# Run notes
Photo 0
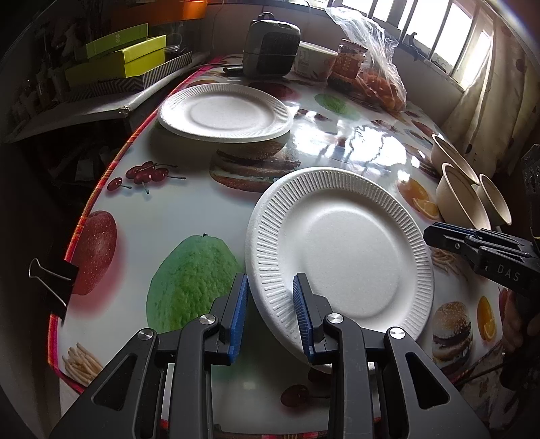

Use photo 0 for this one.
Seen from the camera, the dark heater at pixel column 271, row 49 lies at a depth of 28 cm.
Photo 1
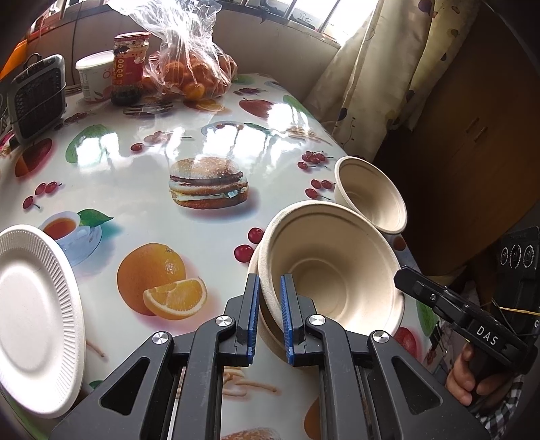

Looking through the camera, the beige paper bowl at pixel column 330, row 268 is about 19 cm away.
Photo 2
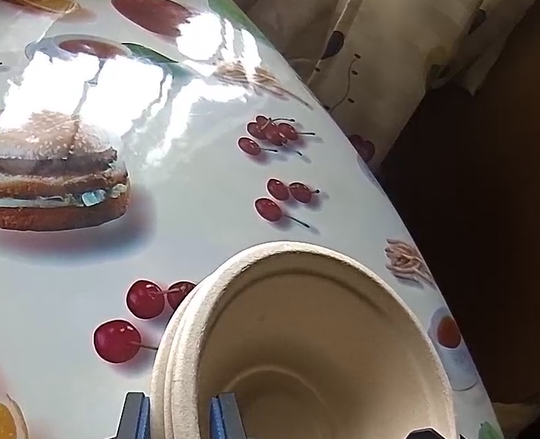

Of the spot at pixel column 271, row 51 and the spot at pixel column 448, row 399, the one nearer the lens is the spot at pixel column 448, row 399.
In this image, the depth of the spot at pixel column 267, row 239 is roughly 26 cm.
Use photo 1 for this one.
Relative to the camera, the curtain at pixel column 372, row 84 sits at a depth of 40 cm.
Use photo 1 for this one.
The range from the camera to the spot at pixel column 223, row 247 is 19 cm.
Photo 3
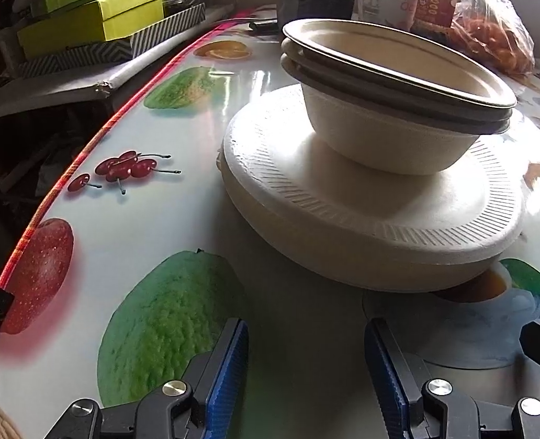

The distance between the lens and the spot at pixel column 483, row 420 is 5 cm.
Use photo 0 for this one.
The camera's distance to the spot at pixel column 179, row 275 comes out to 13 cm.
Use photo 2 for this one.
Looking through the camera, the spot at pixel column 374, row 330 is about 18 cm away.
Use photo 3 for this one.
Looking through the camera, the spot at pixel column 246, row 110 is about 19 cm away.
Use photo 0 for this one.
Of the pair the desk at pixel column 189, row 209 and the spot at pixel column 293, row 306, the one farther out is the desk at pixel column 189, row 209.
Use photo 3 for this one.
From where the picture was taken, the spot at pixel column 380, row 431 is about 9 cm away.
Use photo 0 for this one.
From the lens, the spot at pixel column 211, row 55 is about 52 cm away.
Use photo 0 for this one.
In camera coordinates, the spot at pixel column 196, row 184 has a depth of 18 cm.
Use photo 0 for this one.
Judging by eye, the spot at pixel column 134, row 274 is 13 cm from the camera.
